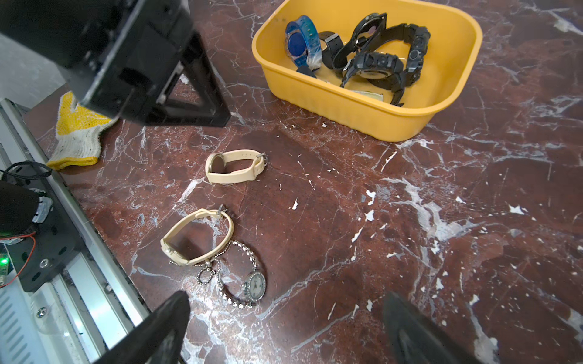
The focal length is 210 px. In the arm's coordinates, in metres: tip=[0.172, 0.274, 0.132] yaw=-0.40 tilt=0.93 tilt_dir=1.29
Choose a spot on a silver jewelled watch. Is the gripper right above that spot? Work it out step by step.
Silver jewelled watch: at (256, 284)
Where the gripper would land: (305, 296)
Error right in the image ≈ -0.048 m
Error up in the image ≈ 0.009 m
Image right, in the arm's axes = (cos(yaw), sin(yaw)) = (cos(-0.40), sin(-0.40)) = (0.921, -0.389)
Image up, in the arm's axes = (-sin(yaw), cos(yaw)) = (0.389, 0.921)
Move = error right · image right + error up · image up = -0.048 · (0.921, -0.389) + 0.009 · (0.389, 0.921) = (-0.041, 0.027) m
Target = tip + move = (0.172, 0.274) + (-0.041, 0.027) = (0.131, 0.301) m
Distance to move = √((-0.041)² + 0.027²) = 0.049 m
Lined up (within 0.02 m)? 0.049 ≥ 0.02, so no
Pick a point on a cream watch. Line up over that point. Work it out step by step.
Cream watch: at (230, 179)
Where the gripper would land: (305, 296)
Error right in the image ≈ -0.086 m
Error up in the image ≈ 0.119 m
Image right, in the arm's axes = (cos(yaw), sin(yaw)) = (cos(-0.40), sin(-0.40)) = (0.921, -0.389)
Image up, in the arm's axes = (-sin(yaw), cos(yaw)) = (0.389, 0.921)
Move = error right · image right + error up · image up = -0.086 · (0.921, -0.389) + 0.119 · (0.389, 0.921) = (-0.033, 0.143) m
Target = tip + move = (0.172, 0.274) + (-0.033, 0.143) = (0.139, 0.417) m
Distance to move = √((-0.033)² + 0.143²) = 0.147 m
Lined up already (within 0.02 m)? 0.147 ≥ 0.02, so no
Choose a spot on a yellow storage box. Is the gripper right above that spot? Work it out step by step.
Yellow storage box: at (346, 108)
Where the gripper would land: (305, 296)
Error right in the image ≈ 0.056 m
Error up in the image ≈ 0.180 m
Image right, in the arm's axes = (cos(yaw), sin(yaw)) = (cos(-0.40), sin(-0.40)) = (0.921, -0.389)
Image up, in the arm's axes = (-sin(yaw), cos(yaw)) = (0.389, 0.921)
Move = error right · image right + error up · image up = 0.056 · (0.921, -0.389) + 0.180 · (0.389, 0.921) = (0.122, 0.144) m
Target = tip + move = (0.172, 0.274) + (0.122, 0.144) = (0.294, 0.418) m
Distance to move = √(0.122² + 0.144²) = 0.189 m
Lined up (within 0.02 m)? 0.189 ≥ 0.02, so no
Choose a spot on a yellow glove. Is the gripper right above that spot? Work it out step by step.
Yellow glove: at (79, 132)
Where the gripper would land: (305, 296)
Error right in the image ≈ -0.349 m
Error up in the image ≈ 0.213 m
Image right, in the arm's axes = (cos(yaw), sin(yaw)) = (cos(-0.40), sin(-0.40)) = (0.921, -0.389)
Image up, in the arm's axes = (-sin(yaw), cos(yaw)) = (0.389, 0.921)
Move = error right · image right + error up · image up = -0.349 · (0.921, -0.389) + 0.213 · (0.389, 0.921) = (-0.239, 0.332) m
Target = tip + move = (0.172, 0.274) + (-0.239, 0.332) = (-0.067, 0.606) m
Distance to move = √((-0.239)² + 0.332²) = 0.409 m
Lined up (within 0.02 m)? 0.409 ≥ 0.02, so no
